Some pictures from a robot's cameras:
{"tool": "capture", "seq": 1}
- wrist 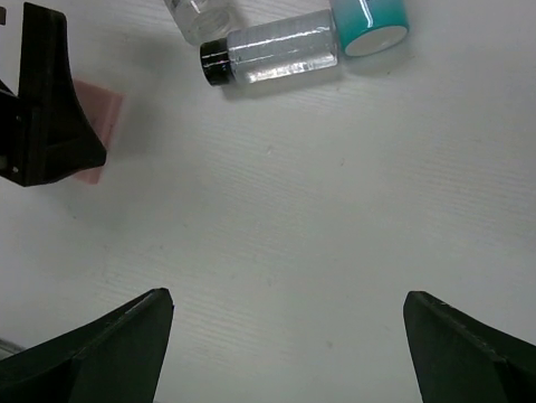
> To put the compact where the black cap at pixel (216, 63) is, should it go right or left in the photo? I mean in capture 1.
Right.
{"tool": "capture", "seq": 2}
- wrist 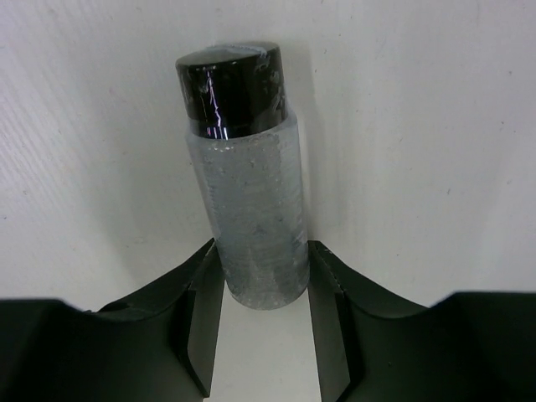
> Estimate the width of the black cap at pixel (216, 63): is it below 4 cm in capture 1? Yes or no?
Yes.
